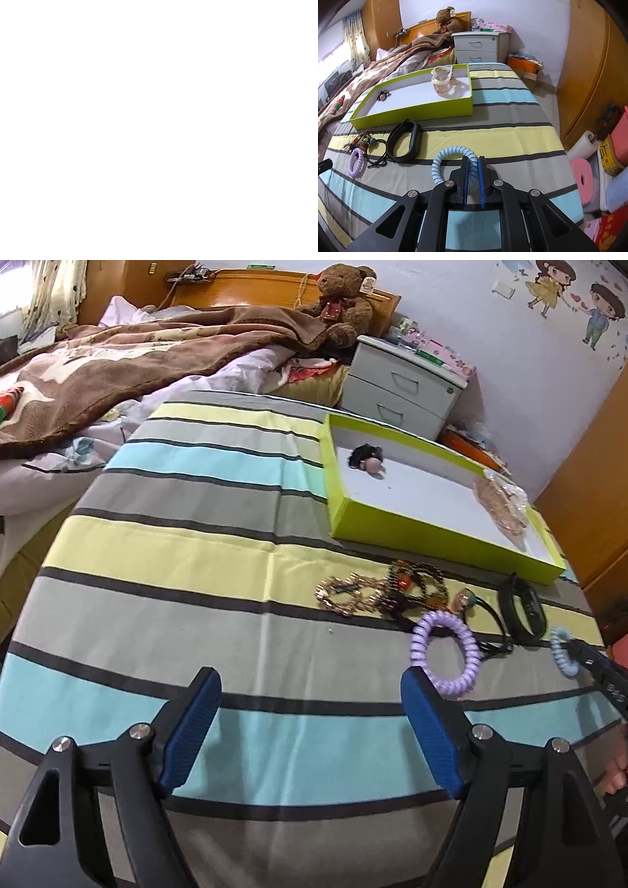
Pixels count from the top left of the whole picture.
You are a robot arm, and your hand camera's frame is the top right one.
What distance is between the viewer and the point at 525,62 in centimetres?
90.0

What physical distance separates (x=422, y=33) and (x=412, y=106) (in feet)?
6.175

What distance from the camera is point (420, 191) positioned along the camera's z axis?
112mm

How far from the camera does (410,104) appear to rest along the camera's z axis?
21.3 cm

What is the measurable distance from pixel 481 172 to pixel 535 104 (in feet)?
0.560

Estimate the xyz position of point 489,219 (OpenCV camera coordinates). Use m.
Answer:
(0.016, 0.086, 0.092)

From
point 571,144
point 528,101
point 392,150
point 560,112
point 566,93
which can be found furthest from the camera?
point 560,112

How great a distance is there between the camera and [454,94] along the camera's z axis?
0.223m

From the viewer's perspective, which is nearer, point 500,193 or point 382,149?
point 500,193

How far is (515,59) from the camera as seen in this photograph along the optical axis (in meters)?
0.923

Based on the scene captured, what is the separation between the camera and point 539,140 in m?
0.146

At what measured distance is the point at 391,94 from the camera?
256mm

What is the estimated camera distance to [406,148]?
150 millimetres

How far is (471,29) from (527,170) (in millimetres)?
1264

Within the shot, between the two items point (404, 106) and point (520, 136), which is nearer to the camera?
point (520, 136)

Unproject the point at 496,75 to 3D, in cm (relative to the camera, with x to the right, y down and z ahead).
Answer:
(6.2, -13.7, 27.4)
